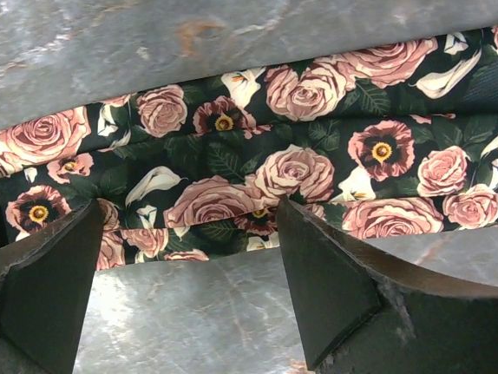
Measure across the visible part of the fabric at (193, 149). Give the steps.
True size: about 7.2 cm
Opposite edges: (185, 81), (206, 260)
Apparent size = sqrt((206 - 185)^2 + (260 - 81)^2) = 180 px
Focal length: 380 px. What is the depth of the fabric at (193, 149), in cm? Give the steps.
Depth = focal length * true size / apparent size = 380 * 7.2 / 180 = 15.2 cm
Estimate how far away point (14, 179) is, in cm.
15.1
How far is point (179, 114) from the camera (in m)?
0.147
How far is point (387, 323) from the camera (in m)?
0.066
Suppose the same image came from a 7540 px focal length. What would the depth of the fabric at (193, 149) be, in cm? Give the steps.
Depth = focal length * true size / apparent size = 7540 * 7.2 / 180 = 301.6 cm
